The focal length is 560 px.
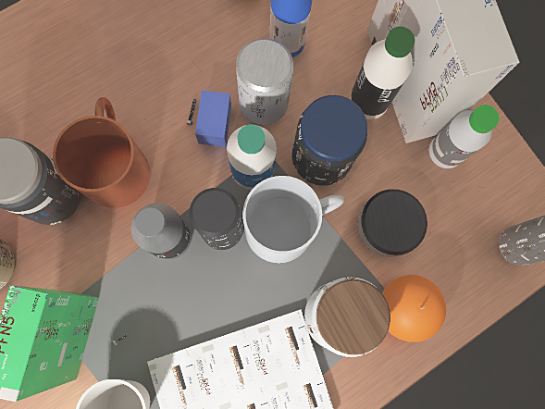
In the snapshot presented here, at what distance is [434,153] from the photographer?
731 mm

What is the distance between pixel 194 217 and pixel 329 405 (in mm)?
286

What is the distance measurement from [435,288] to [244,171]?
0.866 feet

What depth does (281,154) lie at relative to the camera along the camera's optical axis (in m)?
0.745

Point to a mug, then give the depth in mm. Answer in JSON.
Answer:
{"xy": [102, 159], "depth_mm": 733}

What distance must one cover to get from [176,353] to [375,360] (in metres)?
0.246

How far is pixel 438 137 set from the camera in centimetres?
71.6

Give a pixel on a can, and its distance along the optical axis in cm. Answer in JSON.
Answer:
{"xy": [392, 223], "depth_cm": 69.5}

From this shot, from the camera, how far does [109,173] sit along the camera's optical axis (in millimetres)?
730

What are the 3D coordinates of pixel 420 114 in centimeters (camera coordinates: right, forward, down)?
(18.0, 67.2, -11.0)

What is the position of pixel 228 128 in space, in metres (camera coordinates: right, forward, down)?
(-0.058, 0.742, -0.101)

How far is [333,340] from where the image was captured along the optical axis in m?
0.576

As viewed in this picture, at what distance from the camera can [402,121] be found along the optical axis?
743mm

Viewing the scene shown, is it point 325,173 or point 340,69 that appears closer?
point 325,173

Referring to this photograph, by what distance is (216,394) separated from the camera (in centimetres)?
66.9

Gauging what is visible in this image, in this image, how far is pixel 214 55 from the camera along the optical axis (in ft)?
2.522

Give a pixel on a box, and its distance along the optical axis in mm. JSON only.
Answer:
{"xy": [444, 51], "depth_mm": 562}

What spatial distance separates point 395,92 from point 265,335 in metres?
0.337
